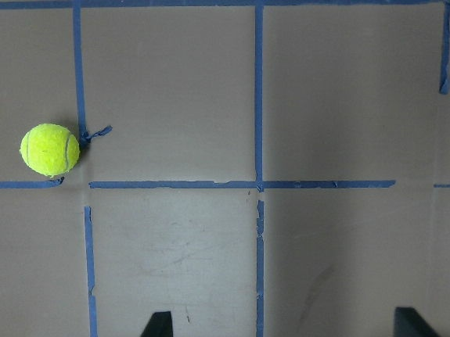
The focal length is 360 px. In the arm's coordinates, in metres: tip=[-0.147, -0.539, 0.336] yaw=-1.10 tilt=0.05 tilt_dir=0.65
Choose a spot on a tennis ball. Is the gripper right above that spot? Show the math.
Tennis ball: at (49, 150)
Going straight down, the gripper lands at: (265, 213)
Error right in the picture ≈ -0.263 m
Error up in the picture ≈ 0.091 m
Picture right, in the arm's axes = (cos(yaw), sin(yaw)) = (cos(-1.10), sin(-1.10)) = (0.454, -0.891)
Picture up, in the arm's axes = (-sin(yaw), cos(yaw)) = (0.891, 0.454)
Move = error right · picture right + error up · picture up = -0.263 · (0.454, -0.891) + 0.091 · (0.891, 0.454) = (-0.038, 0.276) m
New position = tip + move = (-0.147, -0.539) + (-0.038, 0.276) = (-0.185, -0.263) m
Length of the move = √((-0.038)² + 0.276²) = 0.279 m
Lined up (within 0.02 m)? 0.279 ≥ 0.02, so no
